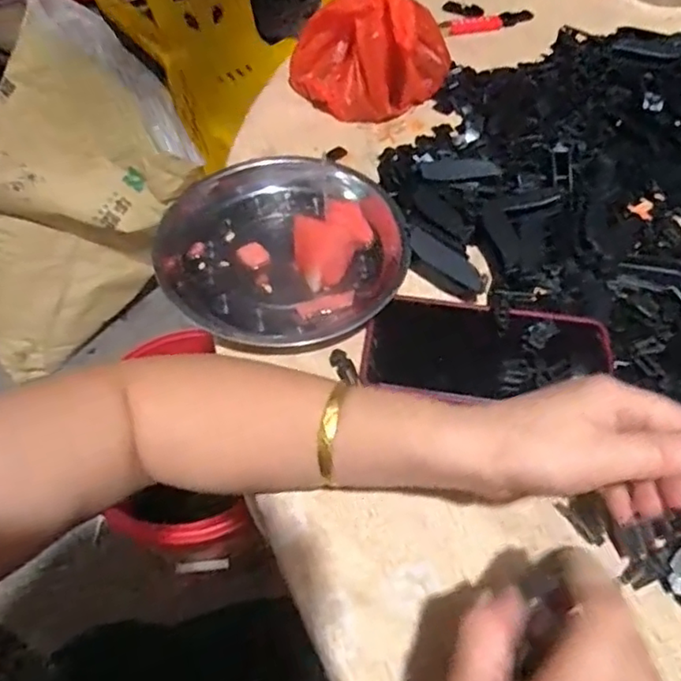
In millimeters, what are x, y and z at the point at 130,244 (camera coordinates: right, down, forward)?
(-428, -202, 1210)

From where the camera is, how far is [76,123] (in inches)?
39.20

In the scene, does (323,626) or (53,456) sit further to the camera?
(323,626)

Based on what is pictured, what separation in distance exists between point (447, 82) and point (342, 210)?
0.743 ft

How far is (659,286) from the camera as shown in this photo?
0.436 m

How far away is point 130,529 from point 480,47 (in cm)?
72.6

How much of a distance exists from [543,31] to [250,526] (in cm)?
74.5

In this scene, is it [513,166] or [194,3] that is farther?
[194,3]

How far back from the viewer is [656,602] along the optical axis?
0.346 meters

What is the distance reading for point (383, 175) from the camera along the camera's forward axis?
0.526 meters

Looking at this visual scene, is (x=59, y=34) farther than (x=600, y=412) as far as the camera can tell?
Yes

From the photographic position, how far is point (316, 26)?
1.768 ft

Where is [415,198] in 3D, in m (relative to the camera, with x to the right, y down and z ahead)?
(0.064, -0.122, 0.496)

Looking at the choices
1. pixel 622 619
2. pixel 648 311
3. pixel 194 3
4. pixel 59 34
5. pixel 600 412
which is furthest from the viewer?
pixel 194 3

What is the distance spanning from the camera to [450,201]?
0.488m

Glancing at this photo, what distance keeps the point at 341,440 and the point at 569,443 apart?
0.363 ft

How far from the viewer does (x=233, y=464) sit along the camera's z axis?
338 millimetres

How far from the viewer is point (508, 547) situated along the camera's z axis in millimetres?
357

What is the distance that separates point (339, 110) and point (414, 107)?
0.078 meters

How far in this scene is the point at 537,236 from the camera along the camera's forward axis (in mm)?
459

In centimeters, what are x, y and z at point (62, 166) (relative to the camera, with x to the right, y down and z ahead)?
(-48.4, -30.6, 101.4)

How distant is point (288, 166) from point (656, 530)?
372mm

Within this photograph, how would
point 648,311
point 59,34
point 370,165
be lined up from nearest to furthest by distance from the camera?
point 648,311 → point 370,165 → point 59,34
